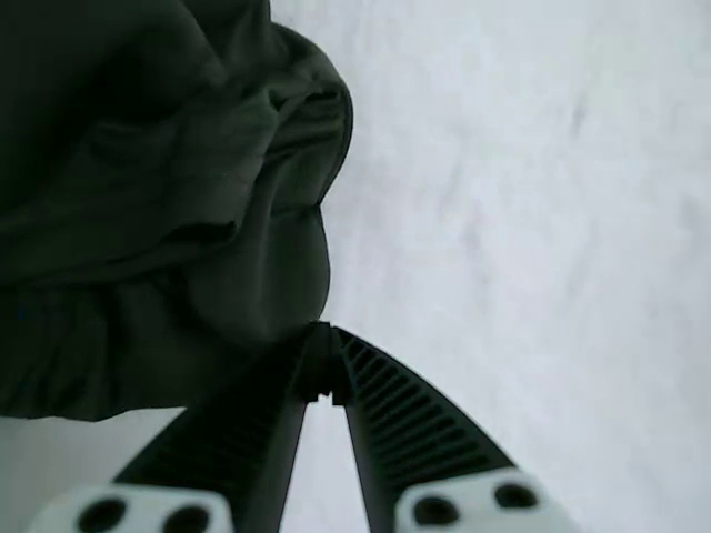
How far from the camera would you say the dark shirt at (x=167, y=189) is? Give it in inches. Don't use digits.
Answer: Four inches
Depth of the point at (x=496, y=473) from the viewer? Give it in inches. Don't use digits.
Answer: Three inches
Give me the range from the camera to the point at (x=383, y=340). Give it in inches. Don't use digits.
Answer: Six inches
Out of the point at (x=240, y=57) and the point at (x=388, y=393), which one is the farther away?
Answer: The point at (x=240, y=57)
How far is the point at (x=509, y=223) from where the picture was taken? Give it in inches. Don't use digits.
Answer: Six inches
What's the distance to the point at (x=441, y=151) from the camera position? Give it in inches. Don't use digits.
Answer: Six inches
